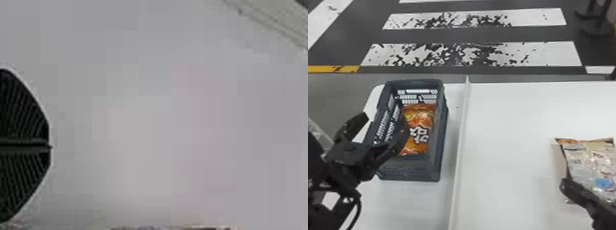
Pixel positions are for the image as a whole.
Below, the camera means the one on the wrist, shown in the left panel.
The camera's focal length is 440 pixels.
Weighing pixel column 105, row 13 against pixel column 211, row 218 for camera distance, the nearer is pixel column 211, row 218.
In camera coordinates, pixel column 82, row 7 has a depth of thirty-eight centimetres.
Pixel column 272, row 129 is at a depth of forty-seven centimetres.
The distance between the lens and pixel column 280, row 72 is fifty-five centimetres.
